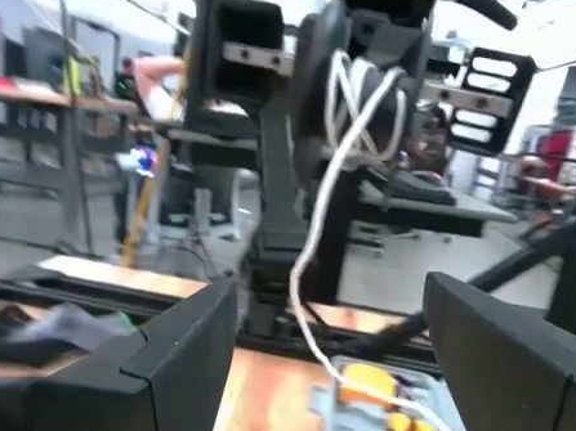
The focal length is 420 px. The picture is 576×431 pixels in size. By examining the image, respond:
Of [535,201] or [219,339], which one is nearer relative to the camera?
[219,339]

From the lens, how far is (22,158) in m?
3.29

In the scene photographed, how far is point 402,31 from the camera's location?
21.4 cm

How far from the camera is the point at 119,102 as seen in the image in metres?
2.76

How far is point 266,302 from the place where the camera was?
21.16 inches

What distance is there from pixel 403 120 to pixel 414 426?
1.225 ft

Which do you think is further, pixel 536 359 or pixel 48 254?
pixel 48 254

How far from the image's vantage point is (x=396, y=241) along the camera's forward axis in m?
4.03

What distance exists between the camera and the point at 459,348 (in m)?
0.09

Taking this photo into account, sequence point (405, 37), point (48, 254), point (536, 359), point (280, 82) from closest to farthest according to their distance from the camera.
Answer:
point (536, 359) → point (405, 37) → point (280, 82) → point (48, 254)

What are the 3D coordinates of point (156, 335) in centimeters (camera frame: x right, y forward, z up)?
(-2.2, 7.0, -2.0)

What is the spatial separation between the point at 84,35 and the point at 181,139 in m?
3.50

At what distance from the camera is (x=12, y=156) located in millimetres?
3285

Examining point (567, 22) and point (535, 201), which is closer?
point (567, 22)

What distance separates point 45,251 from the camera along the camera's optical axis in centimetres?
250.2

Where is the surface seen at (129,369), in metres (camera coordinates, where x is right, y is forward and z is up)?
(-0.023, 0.060, -0.022)

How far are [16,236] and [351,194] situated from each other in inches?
101.55

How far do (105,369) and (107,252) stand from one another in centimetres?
281.9

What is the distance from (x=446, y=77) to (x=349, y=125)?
0.417 feet

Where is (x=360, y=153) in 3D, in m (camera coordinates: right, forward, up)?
(0.025, 0.143, 0.021)

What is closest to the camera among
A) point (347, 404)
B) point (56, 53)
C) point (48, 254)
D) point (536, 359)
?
point (536, 359)

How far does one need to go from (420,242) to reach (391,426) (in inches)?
153.57

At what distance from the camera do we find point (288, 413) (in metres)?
0.43
